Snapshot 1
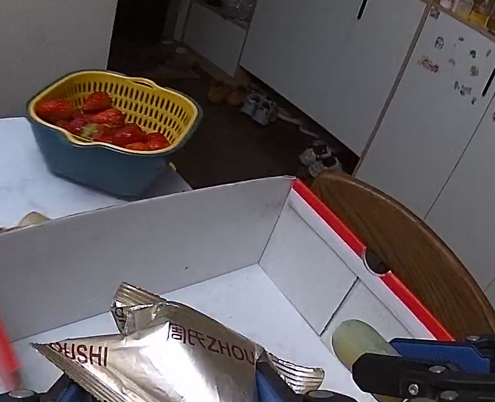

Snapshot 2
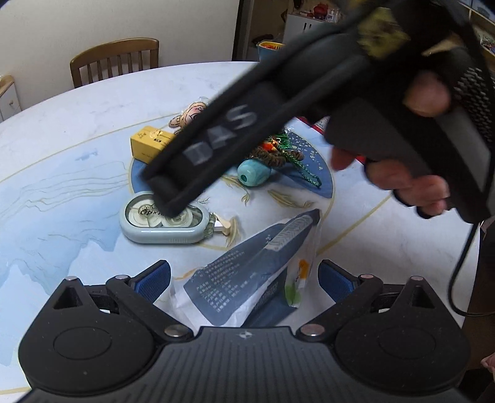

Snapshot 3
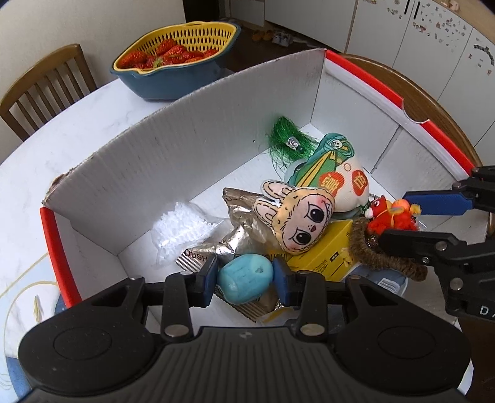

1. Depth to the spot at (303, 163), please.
21.3 centimeters
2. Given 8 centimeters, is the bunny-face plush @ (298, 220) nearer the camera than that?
No
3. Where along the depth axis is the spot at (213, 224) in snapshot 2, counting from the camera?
19.9 centimeters
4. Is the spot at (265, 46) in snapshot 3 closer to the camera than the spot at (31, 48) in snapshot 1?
No
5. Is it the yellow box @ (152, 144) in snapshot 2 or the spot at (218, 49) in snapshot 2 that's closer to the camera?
The yellow box @ (152, 144) in snapshot 2
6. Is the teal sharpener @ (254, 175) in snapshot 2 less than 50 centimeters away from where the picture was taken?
Yes
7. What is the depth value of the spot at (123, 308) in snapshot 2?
7.1 centimeters
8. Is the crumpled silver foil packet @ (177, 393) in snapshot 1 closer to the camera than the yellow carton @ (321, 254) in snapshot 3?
Yes
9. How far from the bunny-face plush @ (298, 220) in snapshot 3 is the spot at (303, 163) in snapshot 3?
7.8 centimeters
